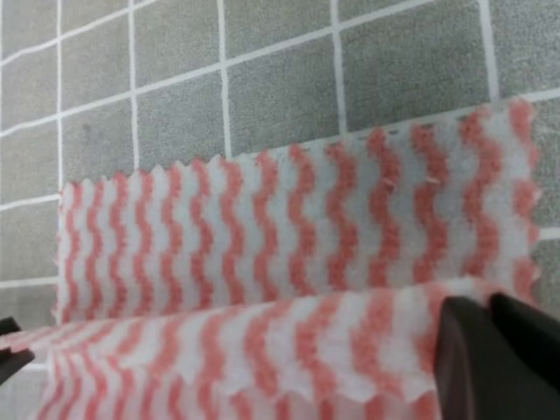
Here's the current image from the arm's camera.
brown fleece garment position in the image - Not found.
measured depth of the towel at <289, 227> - 18.7 cm.
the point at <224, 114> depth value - 20.7 cm.
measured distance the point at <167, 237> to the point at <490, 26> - 13.5 cm.
